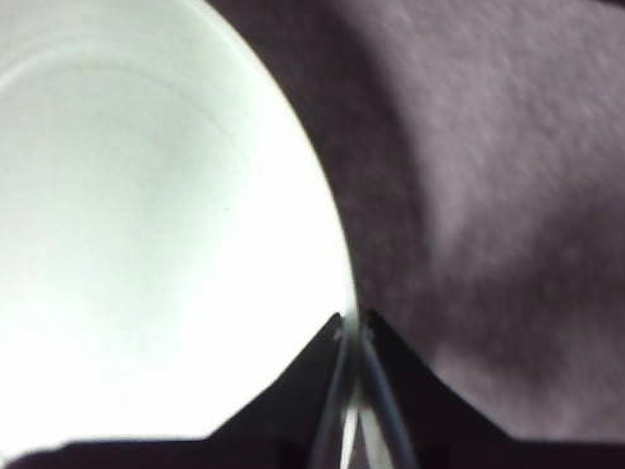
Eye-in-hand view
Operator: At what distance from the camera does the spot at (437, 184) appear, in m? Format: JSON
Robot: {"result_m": 0.133}
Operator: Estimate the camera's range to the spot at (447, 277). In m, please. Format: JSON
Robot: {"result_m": 0.132}
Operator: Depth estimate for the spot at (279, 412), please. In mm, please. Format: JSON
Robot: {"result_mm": 88}
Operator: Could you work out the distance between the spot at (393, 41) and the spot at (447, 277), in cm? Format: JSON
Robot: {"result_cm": 5.9}
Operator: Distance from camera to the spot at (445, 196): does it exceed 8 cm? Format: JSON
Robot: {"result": true}
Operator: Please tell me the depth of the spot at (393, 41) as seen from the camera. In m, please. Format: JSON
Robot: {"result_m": 0.138}
